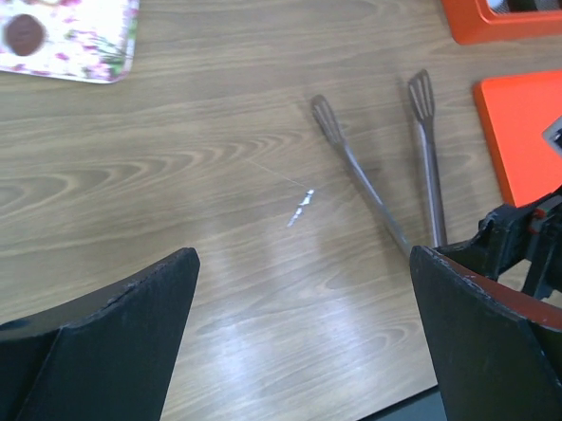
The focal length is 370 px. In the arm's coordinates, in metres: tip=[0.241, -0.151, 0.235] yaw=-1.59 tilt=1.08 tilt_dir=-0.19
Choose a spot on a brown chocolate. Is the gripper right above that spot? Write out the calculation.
Brown chocolate: pixel (24, 32)
Going straight down, the gripper lands at: (237, 268)
Offset right in the picture: about -0.196 m
Offset up in the picture: about 0.208 m
Picture right, in the arm's axes = (cos(yaw), sin(yaw)) = (cos(-1.59), sin(-1.59)) = (-0.019, -1.000)
Picture up, in the arm's axes = (-sin(yaw), cos(yaw)) = (1.000, -0.019)
Move = offset right * picture right + offset up * picture up = -0.196 * (-0.019, -1.000) + 0.208 * (1.000, -0.019) = (0.212, 0.192) m
New position = tip + move = (0.241, -0.151) + (0.212, 0.192) = (0.453, 0.041) m
Distance to move = sqrt(0.212^2 + 0.192^2) = 0.286 m
Lined up (within 0.02 m)? 0.286 >= 0.02, so no
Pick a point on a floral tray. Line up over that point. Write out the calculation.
Floral tray: pixel (89, 39)
Going straight down, the gripper lands at: (237, 268)
Offset right in the picture: about -0.145 m
Offset up in the picture: about 0.212 m
Picture right, in the arm's axes = (cos(yaw), sin(yaw)) = (cos(-1.59), sin(-1.59)) = (-0.019, -1.000)
Picture up, in the arm's axes = (-sin(yaw), cos(yaw)) = (1.000, -0.019)
Move = offset right * picture right + offset up * picture up = -0.145 * (-0.019, -1.000) + 0.212 * (1.000, -0.019) = (0.215, 0.141) m
New position = tip + move = (0.241, -0.151) + (0.215, 0.141) = (0.456, -0.010) m
Distance to move = sqrt(0.215^2 + 0.141^2) = 0.257 m
Lined up to begin with (within 0.02 m)? 0.257 >= 0.02, so no
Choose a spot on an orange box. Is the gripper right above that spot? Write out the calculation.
Orange box: pixel (476, 23)
Going straight down, the gripper lands at: (237, 268)
Offset right in the picture: about 0.276 m
Offset up in the picture: about 0.295 m
Picture right, in the arm's axes = (cos(yaw), sin(yaw)) = (cos(-1.59), sin(-1.59)) = (-0.019, -1.000)
Picture up, in the arm's axes = (-sin(yaw), cos(yaw)) = (1.000, -0.019)
Move = offset right * picture right + offset up * picture up = 0.276 * (-0.019, -1.000) + 0.295 * (1.000, -0.019) = (0.290, -0.282) m
New position = tip + move = (0.241, -0.151) + (0.290, -0.282) = (0.531, -0.433) m
Distance to move = sqrt(0.290^2 + (-0.282)^2) = 0.405 m
Lined up (within 0.02 m)? 0.405 >= 0.02, so no
